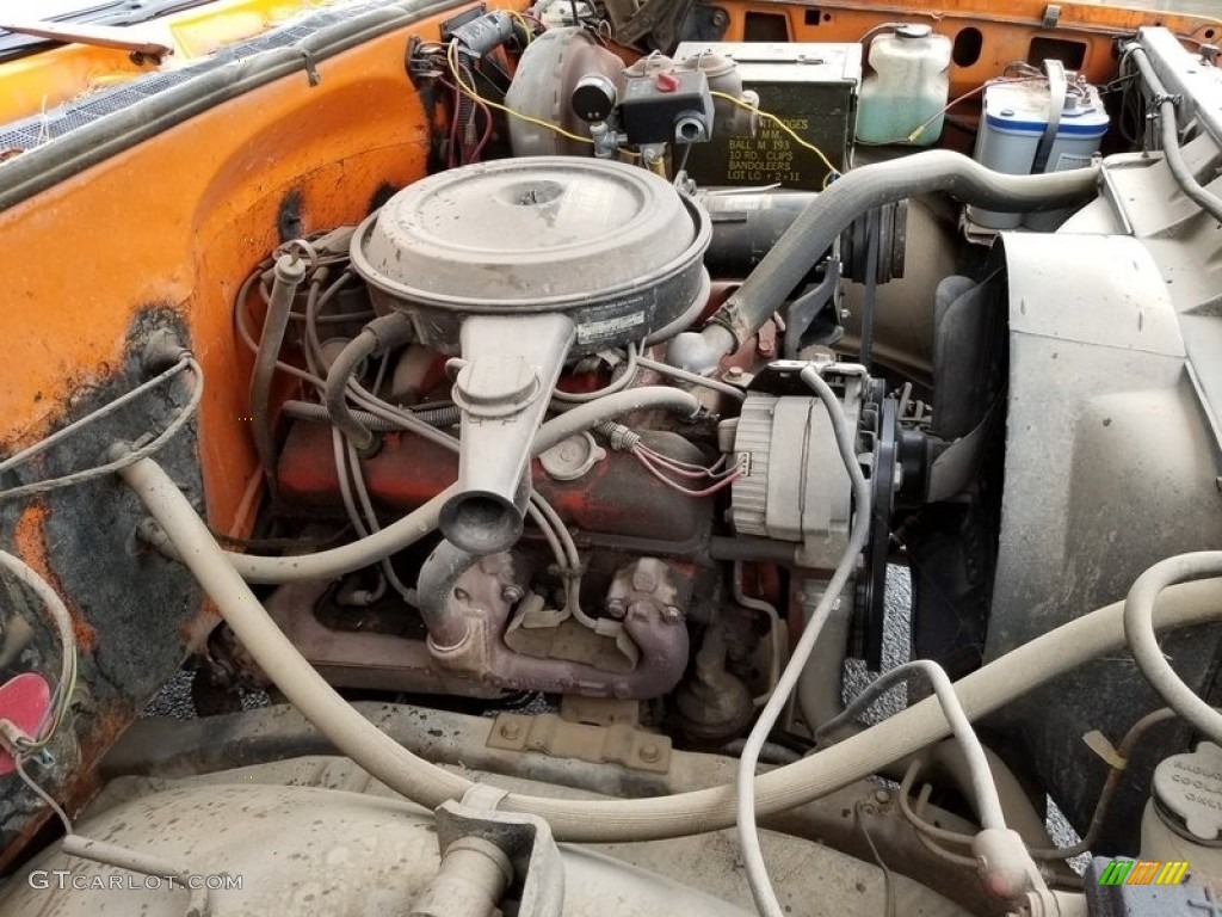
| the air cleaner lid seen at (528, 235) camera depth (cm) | 123.7 |
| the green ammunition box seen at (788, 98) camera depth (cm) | 176.4 |
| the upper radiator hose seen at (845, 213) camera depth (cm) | 138.7 |
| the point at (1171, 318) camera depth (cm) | 114.8 |
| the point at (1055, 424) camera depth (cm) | 113.0 |
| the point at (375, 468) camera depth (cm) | 132.2 |
